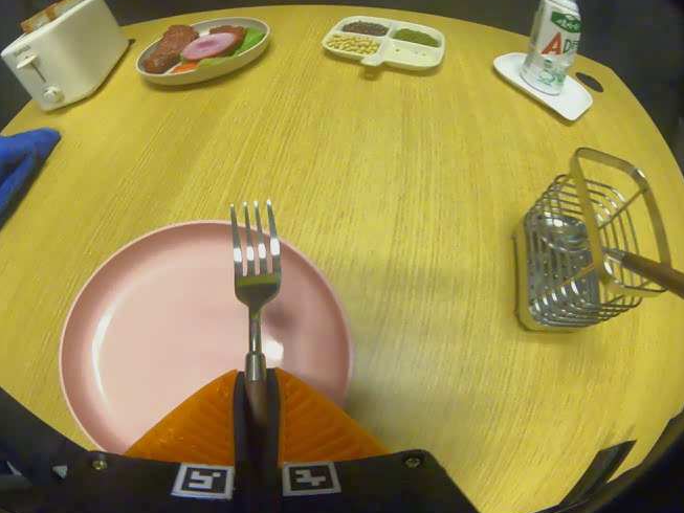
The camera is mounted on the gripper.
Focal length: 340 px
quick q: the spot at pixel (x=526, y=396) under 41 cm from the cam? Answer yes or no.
yes
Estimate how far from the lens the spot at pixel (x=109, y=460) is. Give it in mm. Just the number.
55
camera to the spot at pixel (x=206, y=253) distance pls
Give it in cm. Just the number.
22
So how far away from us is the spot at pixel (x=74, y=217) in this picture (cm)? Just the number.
24
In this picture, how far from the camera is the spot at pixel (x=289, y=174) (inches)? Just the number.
11
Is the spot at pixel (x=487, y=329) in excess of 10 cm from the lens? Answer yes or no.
yes
